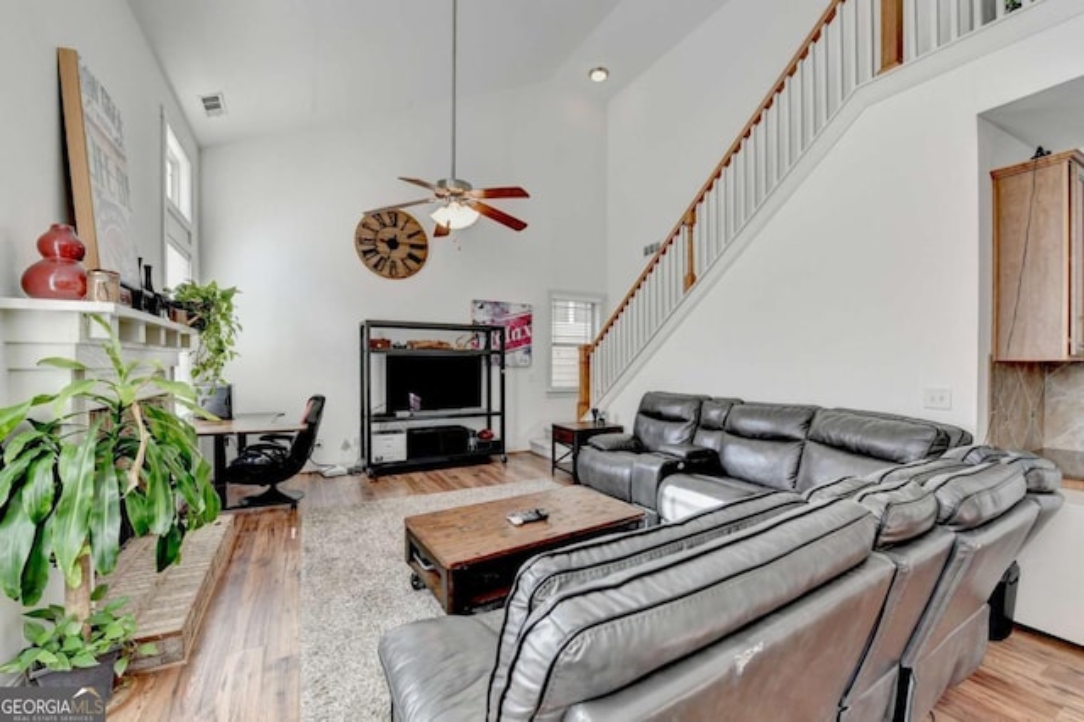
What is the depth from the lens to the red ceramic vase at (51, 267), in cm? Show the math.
Edges: (55, 223), (55, 299)
Actual size across the line of sight ≈ 29.4 cm
Size in pixels = 299 - 223 = 76 px
Focal length ≈ 480 px
Depth = focal length · actual size / size in pixels = 480 · 29.4 / 76 = 185.7 cm
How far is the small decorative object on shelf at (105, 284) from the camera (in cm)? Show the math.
Edges: (86, 286), (120, 286)
Actual size across the line of sight ≈ 14.1 cm
Size in pixels = 120 - 86 = 34 px
Depth = focal length · actual size / size in pixels = 480 · 14.1 / 34 = 199.1 cm
